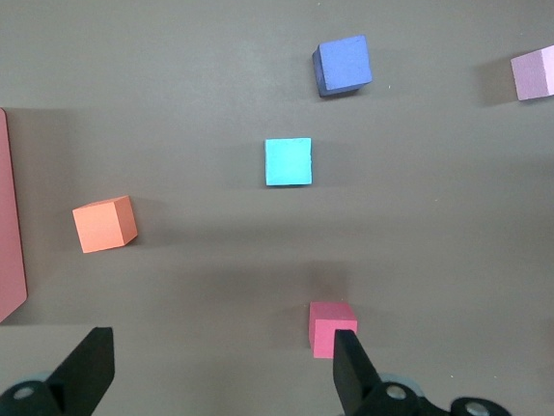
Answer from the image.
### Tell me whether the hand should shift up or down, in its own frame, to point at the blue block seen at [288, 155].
Shift up.

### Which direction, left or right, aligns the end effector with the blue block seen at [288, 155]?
Right for the blue block seen at [288, 155].

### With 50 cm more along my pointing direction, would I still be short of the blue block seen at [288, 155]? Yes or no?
No.

